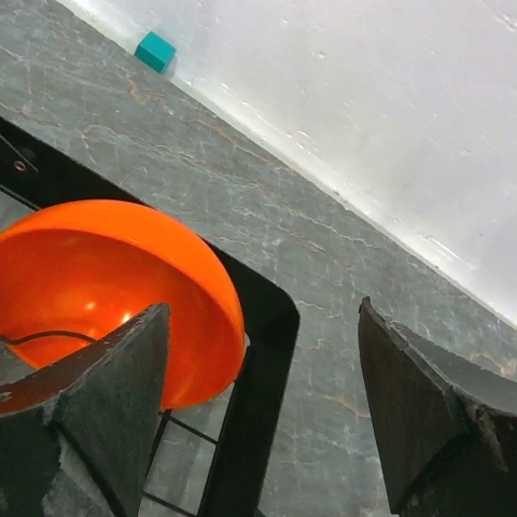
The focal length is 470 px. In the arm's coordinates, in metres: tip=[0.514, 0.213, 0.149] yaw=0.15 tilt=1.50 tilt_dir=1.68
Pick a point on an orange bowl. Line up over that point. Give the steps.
Orange bowl: pixel (94, 259)
Going straight down, the gripper lands at: (125, 412)
Gap right in the image ≈ -0.045 m
Gap up in the image ≈ 0.039 m
Image right, in the arm's axes = (cos(yaw), sin(yaw)) = (cos(0.15), sin(0.15)) = (0.989, 0.149)
Image up, in the arm's axes = (-sin(yaw), cos(yaw)) = (-0.149, 0.989)
Move = gap right · image right + gap up · image up = -0.045 · (0.989, 0.149) + 0.039 · (-0.149, 0.989) = (-0.050, 0.032) m
Goal = tip + move = (0.514, 0.213) + (-0.050, 0.032) = (0.464, 0.245) m
Length of the move = √((-0.050)² + 0.032²) = 0.059 m
Lined up before moving (within 0.02 m)? 0.059 ≥ 0.02, so no
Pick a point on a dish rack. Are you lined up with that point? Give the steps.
Dish rack: pixel (27, 171)
Going straight down, the gripper lands at: (125, 412)
Gap right in the image ≈ -0.081 m
Gap up in the image ≈ 0.087 m
Image right, in the arm's axes = (cos(yaw), sin(yaw)) = (cos(0.15), sin(0.15)) = (0.989, 0.149)
Image up, in the arm's axes = (-sin(yaw), cos(yaw)) = (-0.149, 0.989)
Move = gap right · image right + gap up · image up = -0.081 · (0.989, 0.149) + 0.087 · (-0.149, 0.989) = (-0.093, 0.074) m
Goal = tip + move = (0.514, 0.213) + (-0.093, 0.074) = (0.421, 0.287) m
Length of the move = √((-0.093)² + 0.074²) = 0.119 m
Lined up (within 0.02 m)? 0.119 ≥ 0.02, so no
